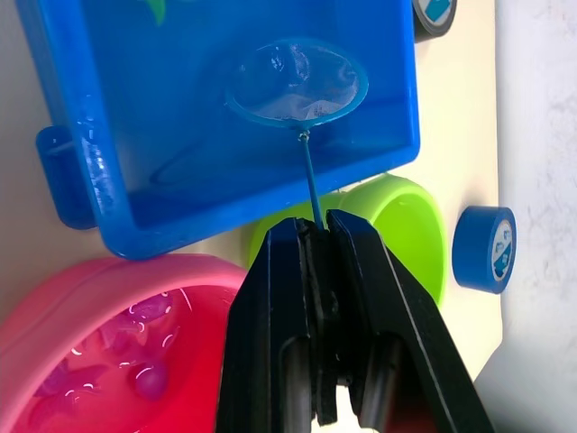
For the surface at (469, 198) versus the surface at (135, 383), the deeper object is the surface at (469, 198).
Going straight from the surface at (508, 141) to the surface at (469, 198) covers seventeen centimetres.
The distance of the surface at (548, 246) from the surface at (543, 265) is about four centimetres.
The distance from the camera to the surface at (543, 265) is sixty-four centimetres.
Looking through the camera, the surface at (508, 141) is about sixty-one centimetres away.
